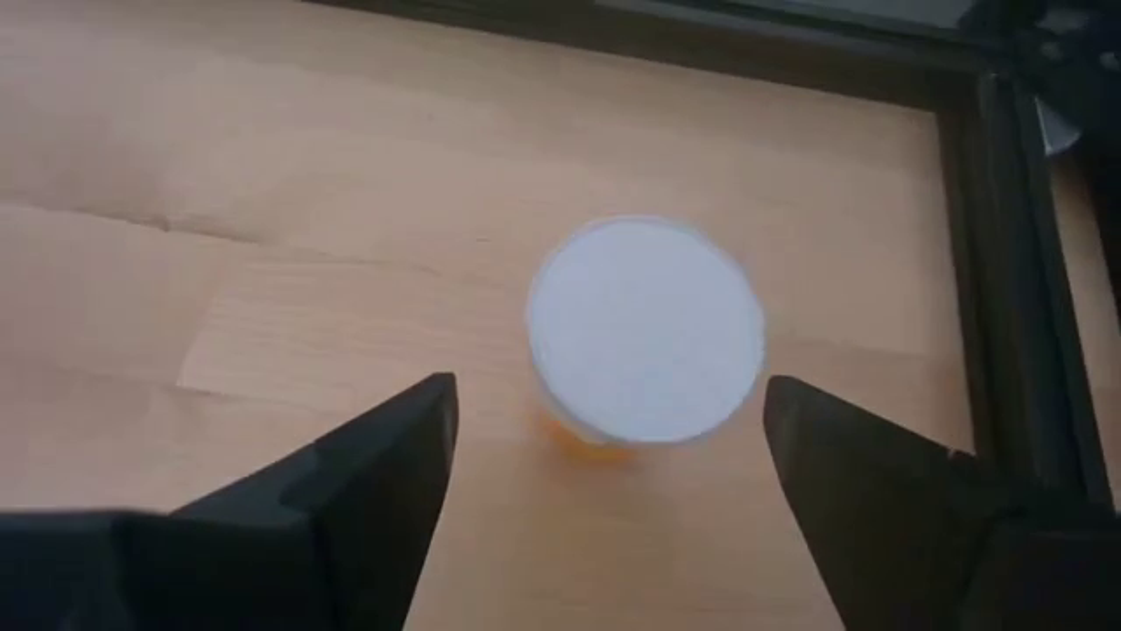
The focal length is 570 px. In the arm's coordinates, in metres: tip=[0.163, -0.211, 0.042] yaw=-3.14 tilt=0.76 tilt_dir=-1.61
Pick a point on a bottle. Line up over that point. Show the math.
Bottle: pixel (647, 330)
Spot straight below the gripper: (616, 414)
Offset right in the image ≈ 0.006 m
Offset up in the image ≈ 0.016 m
Image right, in the arm's axes = (cos(yaw), sin(yaw)) = (cos(-3.14), sin(-3.14)) = (-1.000, -0.002)
Image up, in the arm's axes = (-sin(yaw), cos(yaw)) = (0.002, -1.000)
Move = offset right × image right + offset up × image up = 0.006 × (-1.000, -0.002) + 0.016 × (0.002, -1.000) = (-0.006, -0.016) m
Target = tip + move = (0.163, -0.211) + (-0.006, -0.016) = (0.157, -0.227) m
Length of the move = √((-0.006)² + (-0.016)²) = 0.017 m
Lined up before moving (within 0.02 m)? 0.017 < 0.02, so yes
